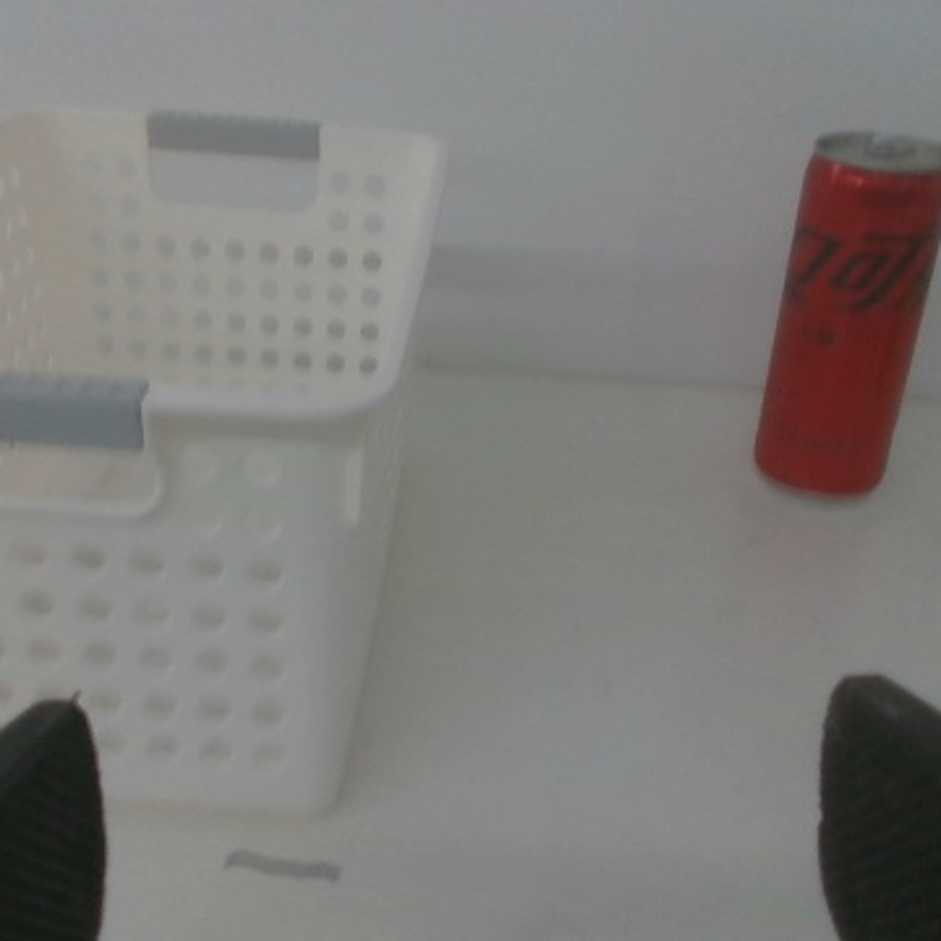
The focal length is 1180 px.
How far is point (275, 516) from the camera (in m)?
0.28
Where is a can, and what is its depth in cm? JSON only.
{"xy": [879, 173], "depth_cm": 44.1}
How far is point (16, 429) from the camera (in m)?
0.27
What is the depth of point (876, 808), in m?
0.10
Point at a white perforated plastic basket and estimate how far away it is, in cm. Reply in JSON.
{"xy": [43, 531], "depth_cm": 28.8}
